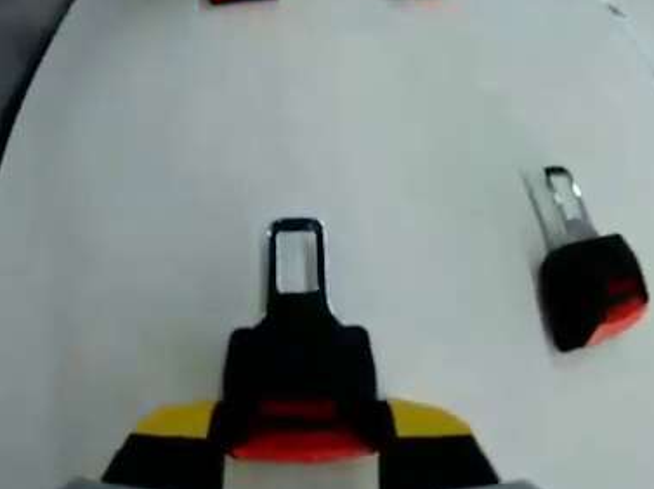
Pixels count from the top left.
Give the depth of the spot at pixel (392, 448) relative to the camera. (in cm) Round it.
8 cm
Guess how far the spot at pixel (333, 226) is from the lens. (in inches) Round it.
6 in
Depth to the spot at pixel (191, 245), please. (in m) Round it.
0.15 m
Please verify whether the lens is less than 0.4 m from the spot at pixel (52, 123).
yes
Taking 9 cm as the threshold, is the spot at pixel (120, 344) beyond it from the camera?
yes
